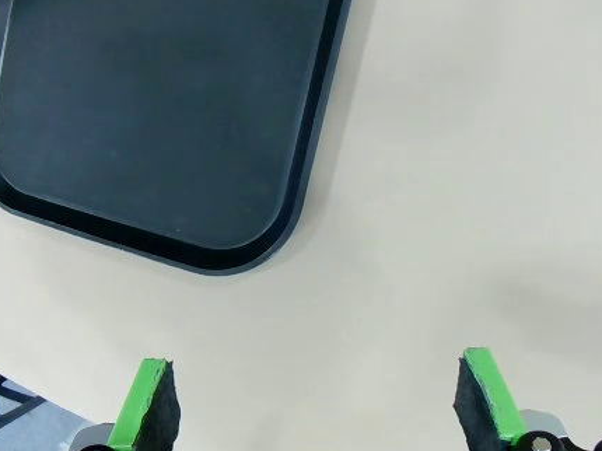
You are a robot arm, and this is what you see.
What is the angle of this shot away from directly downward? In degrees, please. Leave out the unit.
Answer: 16
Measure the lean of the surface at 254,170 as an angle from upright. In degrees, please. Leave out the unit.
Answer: 90
